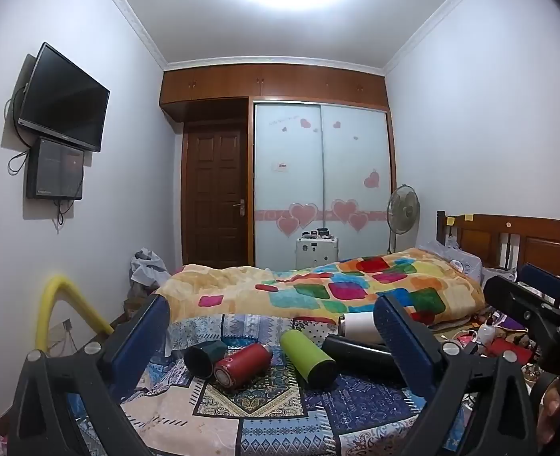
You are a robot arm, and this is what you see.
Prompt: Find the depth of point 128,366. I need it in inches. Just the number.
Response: 2.6

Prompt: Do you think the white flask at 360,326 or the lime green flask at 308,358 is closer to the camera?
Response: lime green flask

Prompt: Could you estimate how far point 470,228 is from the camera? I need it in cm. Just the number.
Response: 129.5

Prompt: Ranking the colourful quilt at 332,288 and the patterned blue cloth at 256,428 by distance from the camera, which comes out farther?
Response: colourful quilt

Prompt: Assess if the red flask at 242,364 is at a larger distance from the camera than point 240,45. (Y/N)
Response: N

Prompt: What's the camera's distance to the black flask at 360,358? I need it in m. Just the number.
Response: 0.407

